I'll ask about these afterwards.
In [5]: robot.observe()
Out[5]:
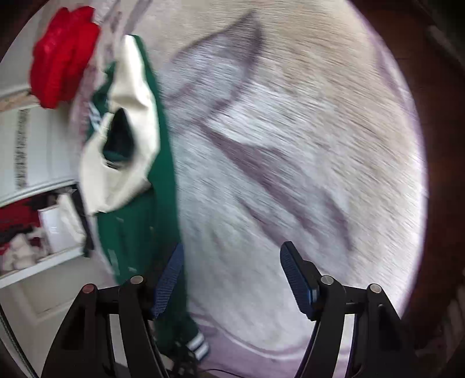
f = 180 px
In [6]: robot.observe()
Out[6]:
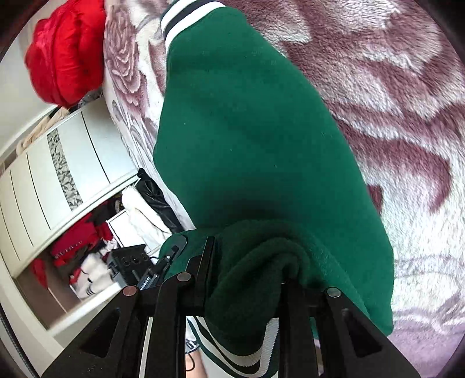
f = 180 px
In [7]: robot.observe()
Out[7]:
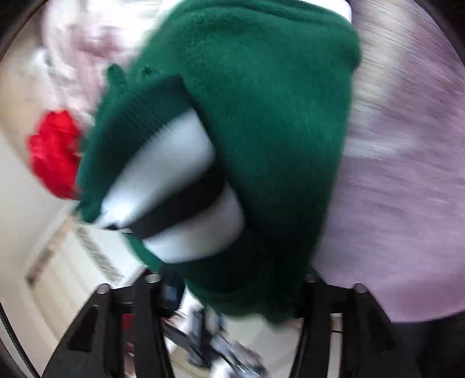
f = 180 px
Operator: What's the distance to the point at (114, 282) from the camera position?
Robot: 134.8 centimetres
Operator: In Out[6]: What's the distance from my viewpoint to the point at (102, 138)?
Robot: 123.1 centimetres
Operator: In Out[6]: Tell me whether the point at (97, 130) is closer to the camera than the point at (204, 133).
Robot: no
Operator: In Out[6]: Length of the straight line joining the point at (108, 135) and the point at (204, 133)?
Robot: 164.9 centimetres
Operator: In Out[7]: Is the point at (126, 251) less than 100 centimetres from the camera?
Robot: no
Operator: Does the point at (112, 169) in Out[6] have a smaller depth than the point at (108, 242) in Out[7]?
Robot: yes
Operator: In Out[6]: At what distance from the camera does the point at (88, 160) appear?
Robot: 115.0 centimetres
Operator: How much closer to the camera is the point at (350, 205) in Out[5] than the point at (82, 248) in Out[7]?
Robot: 126.8 centimetres
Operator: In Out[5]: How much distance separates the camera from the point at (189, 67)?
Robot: 19.5 centimetres
